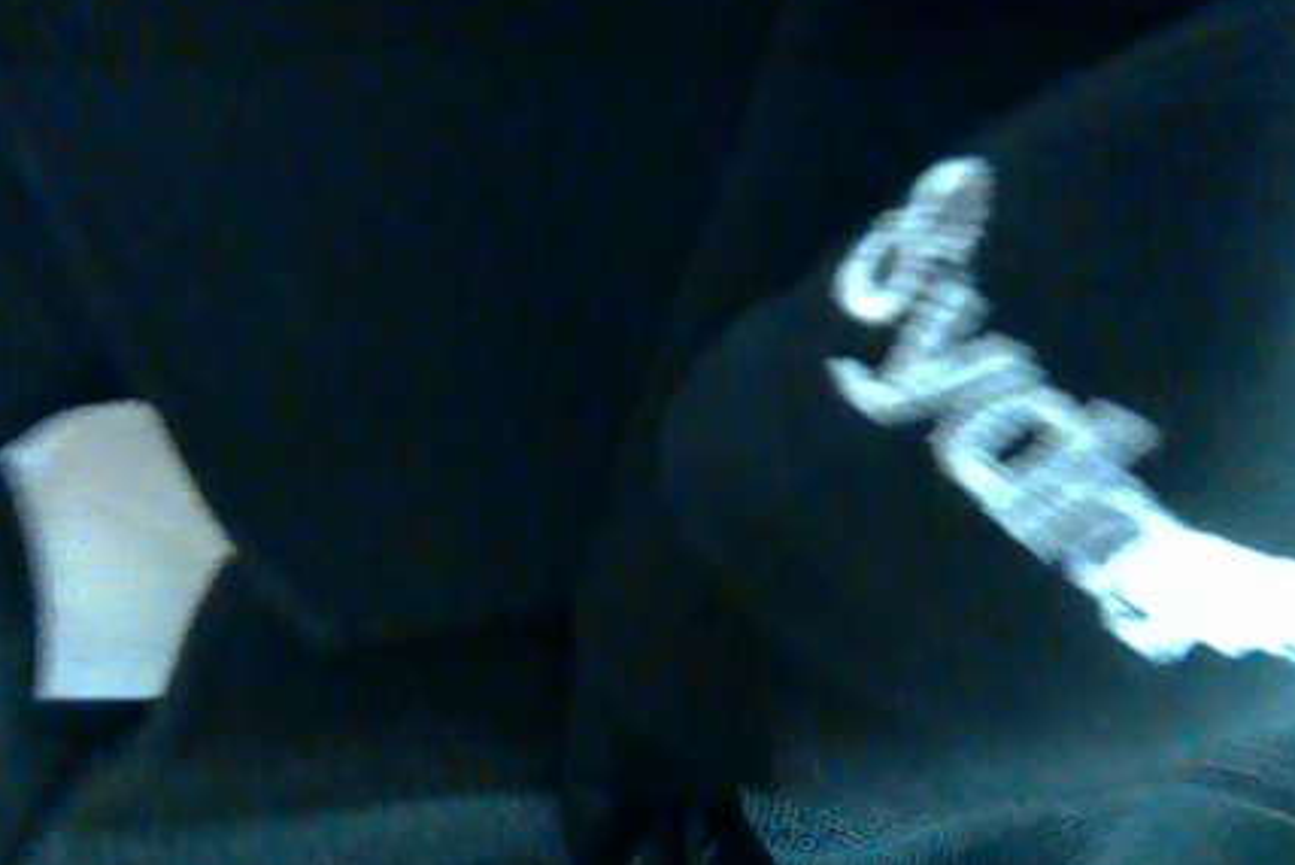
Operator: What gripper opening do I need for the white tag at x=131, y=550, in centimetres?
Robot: 1.6
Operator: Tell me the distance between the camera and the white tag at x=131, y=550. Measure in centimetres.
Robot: 8.4
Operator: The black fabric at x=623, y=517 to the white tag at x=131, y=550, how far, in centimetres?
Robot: 4.3
